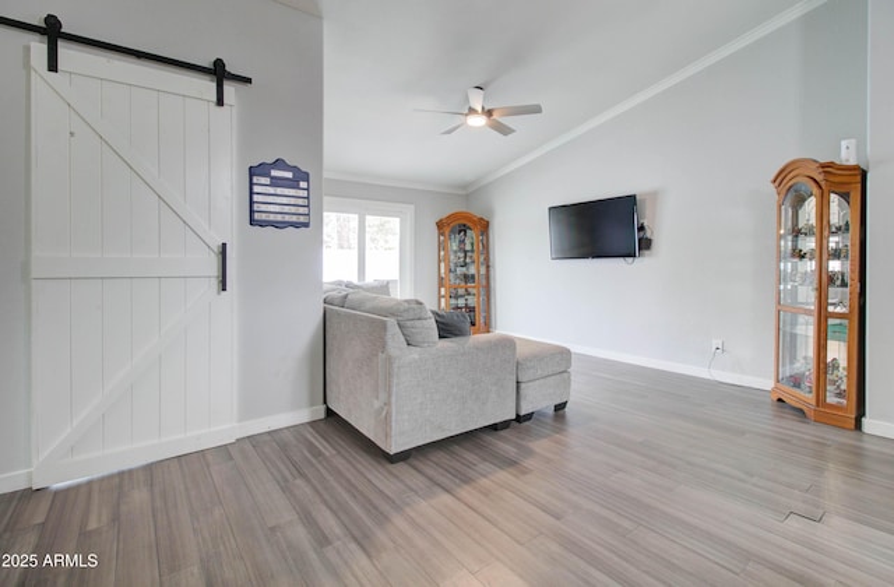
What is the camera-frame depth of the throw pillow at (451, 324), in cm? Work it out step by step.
Opposite edges: (435, 324), (470, 324)
Actual size across the line of sight ≈ 23.7 cm
Size in the image = 470 − 435 = 35 px
Focal length ≈ 410 px
Depth = focal length × actual size / size in the image = 410 × 23.7 / 35 = 277.6 cm
